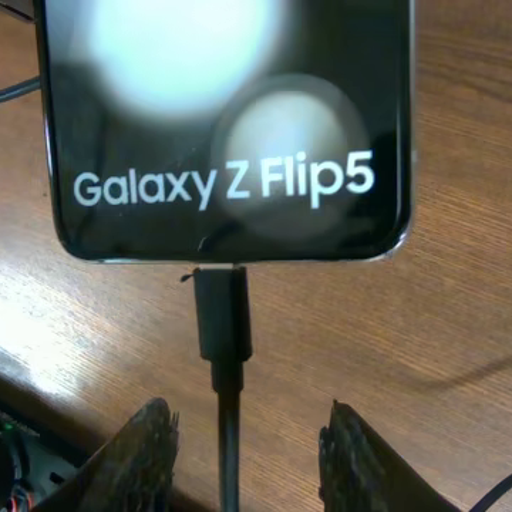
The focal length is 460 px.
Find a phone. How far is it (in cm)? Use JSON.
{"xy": [229, 104], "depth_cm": 7.9}
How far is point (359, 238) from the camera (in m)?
0.077
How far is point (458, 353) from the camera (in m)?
0.280
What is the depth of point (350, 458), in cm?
7.3
